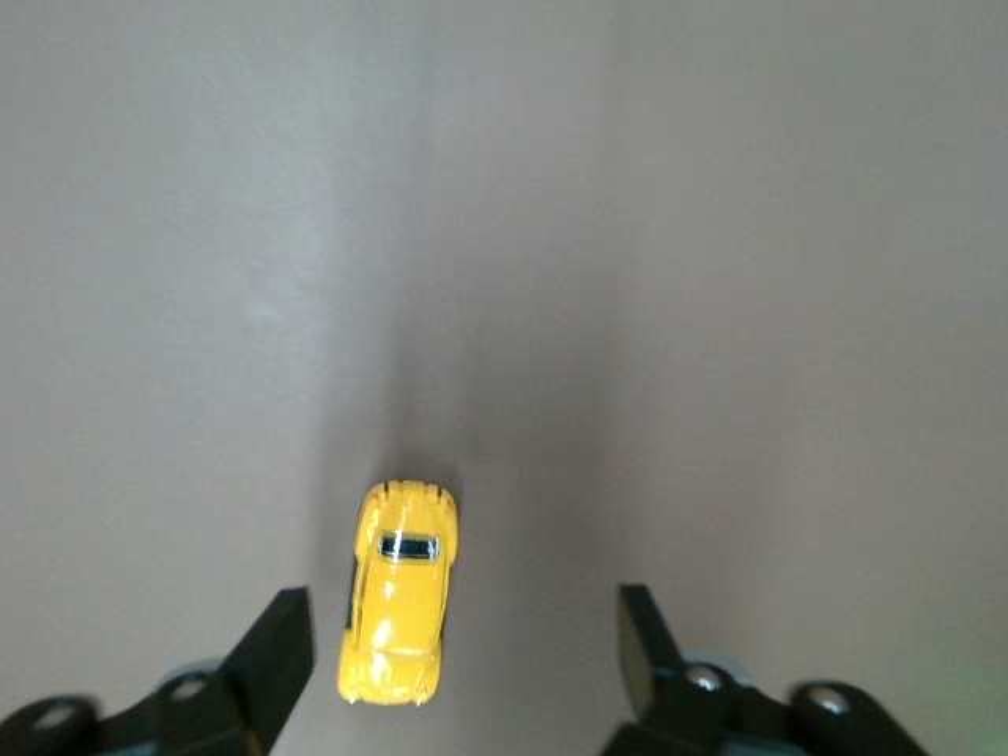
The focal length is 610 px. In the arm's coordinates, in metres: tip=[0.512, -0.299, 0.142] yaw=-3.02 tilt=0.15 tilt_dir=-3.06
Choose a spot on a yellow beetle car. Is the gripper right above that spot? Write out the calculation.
Yellow beetle car: at (407, 531)
Where the gripper would land: (443, 485)
Offset right in the picture ≈ -0.017 m
Offset up in the picture ≈ -0.012 m
Picture right, in the arm's axes = (cos(yaw), sin(yaw)) = (cos(-3.02), sin(-3.02)) = (-0.993, -0.121)
Picture up, in the arm's axes = (-sin(yaw), cos(yaw)) = (0.121, -0.993)
Move = offset right * picture right + offset up * picture up = -0.017 * (-0.993, -0.121) + (-0.012) * (0.121, -0.993) = (0.015, 0.014) m
Target = tip + move = (0.512, -0.299) + (0.015, 0.014) = (0.527, -0.285) m
Distance to move = sqrt(0.015^2 + 0.014^2) = 0.021 m
Lined up (within 0.02 m)? 0.021 >= 0.02, so no
